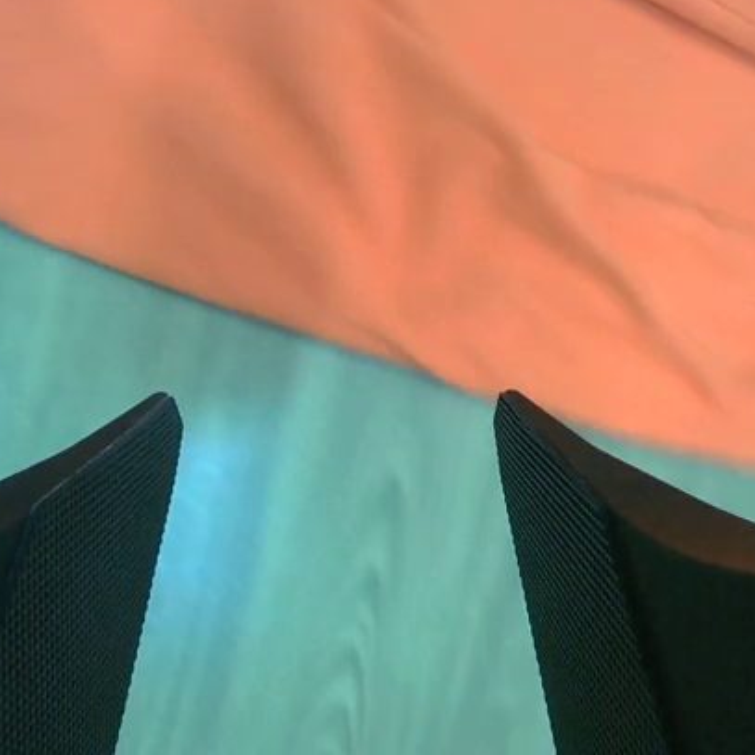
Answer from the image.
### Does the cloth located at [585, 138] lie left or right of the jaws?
Right!

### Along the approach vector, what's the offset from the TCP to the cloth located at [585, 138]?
The cloth located at [585, 138] is 14.5cm ahead.

